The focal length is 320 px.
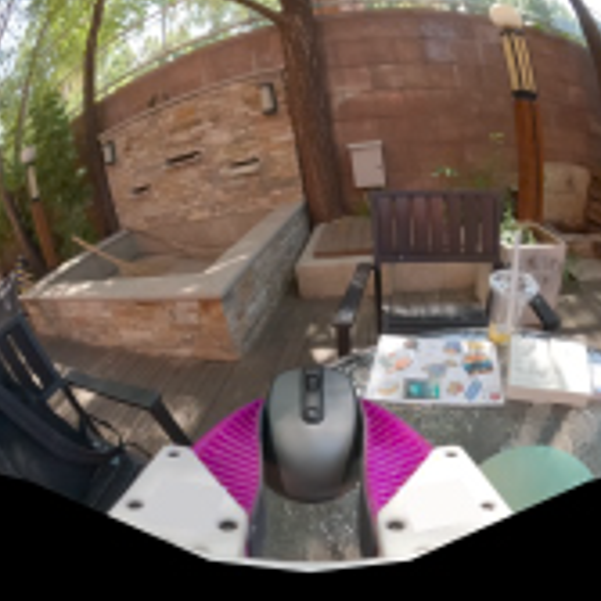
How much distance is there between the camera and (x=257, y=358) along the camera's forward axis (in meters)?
1.747

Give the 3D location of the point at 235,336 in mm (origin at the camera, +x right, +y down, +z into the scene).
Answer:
(-351, 196, 1680)

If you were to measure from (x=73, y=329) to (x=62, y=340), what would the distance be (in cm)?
33.1

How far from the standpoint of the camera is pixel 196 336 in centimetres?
170.9

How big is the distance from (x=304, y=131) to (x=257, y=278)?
1.584 meters

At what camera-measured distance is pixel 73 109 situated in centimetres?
297.0

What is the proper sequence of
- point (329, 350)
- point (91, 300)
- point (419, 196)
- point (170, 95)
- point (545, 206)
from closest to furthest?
point (419, 196)
point (329, 350)
point (91, 300)
point (545, 206)
point (170, 95)

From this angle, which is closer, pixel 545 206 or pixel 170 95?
pixel 545 206

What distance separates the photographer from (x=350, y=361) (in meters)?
0.507

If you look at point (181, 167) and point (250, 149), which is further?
point (181, 167)

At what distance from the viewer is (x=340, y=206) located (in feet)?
10.169

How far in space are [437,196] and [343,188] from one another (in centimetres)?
226.2

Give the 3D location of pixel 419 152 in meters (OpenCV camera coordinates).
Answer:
(1.188, -1.474, 2.754)

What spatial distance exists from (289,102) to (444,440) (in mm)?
2963

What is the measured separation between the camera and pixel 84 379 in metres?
0.717

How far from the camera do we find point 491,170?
8.584 ft

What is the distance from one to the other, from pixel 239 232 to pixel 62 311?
6.738 ft

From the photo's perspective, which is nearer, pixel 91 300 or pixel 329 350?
pixel 329 350

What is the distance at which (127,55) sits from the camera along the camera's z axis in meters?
2.677

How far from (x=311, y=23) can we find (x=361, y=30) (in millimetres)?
511

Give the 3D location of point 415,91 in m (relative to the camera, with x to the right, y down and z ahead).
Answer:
(1.122, -2.042, 2.438)

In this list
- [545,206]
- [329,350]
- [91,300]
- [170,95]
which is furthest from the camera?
[170,95]

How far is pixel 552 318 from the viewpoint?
0.588m
